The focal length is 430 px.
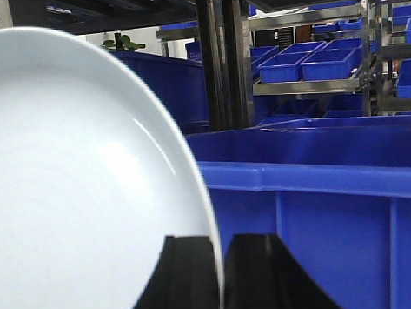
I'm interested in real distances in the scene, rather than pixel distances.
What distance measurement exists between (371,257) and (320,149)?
0.46 m

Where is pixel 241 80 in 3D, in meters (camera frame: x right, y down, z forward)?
(0.081, -0.169, 0.975)

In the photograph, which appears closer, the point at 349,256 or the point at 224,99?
the point at 349,256

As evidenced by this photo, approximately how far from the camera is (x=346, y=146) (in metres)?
0.70

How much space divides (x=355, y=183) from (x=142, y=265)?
149 millimetres

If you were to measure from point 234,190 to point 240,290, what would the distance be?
0.707ft

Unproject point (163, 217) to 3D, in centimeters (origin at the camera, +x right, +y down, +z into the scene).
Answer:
(-1.5, 2.2, 15.3)

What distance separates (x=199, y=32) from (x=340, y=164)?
451 mm

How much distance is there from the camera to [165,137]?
5.97 inches

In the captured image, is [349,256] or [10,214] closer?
[10,214]

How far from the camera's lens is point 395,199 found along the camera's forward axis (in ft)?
0.82

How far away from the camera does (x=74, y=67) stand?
0.517 ft

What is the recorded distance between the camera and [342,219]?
0.27 meters

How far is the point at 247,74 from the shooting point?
0.98 m

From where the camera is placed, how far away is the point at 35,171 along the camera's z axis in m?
0.17

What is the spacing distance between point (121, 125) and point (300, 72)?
1948 millimetres

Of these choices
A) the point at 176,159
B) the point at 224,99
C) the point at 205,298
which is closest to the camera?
the point at 205,298

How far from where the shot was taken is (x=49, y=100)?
0.16 meters

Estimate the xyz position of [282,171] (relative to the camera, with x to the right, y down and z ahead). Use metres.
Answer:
(0.048, 0.010, 0.266)

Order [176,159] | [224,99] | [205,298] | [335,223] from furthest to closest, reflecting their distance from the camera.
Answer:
[224,99] > [335,223] > [176,159] > [205,298]

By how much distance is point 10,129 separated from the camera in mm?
169

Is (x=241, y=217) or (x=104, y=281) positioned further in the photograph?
(x=241, y=217)

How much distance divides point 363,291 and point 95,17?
38.96 inches
